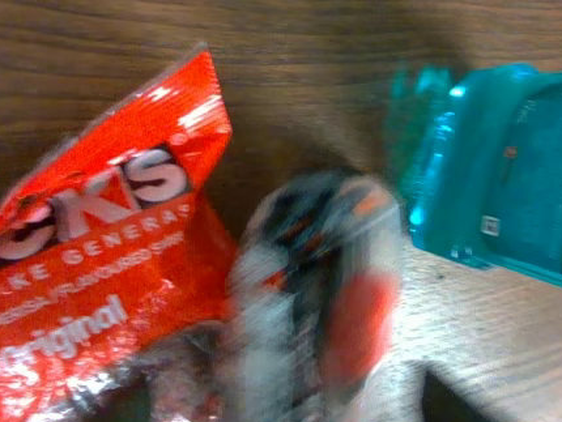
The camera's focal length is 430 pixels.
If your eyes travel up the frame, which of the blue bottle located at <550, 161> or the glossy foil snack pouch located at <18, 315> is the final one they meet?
The blue bottle.
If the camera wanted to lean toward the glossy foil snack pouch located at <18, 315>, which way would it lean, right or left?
Left.
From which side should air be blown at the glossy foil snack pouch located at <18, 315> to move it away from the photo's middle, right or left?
Right.
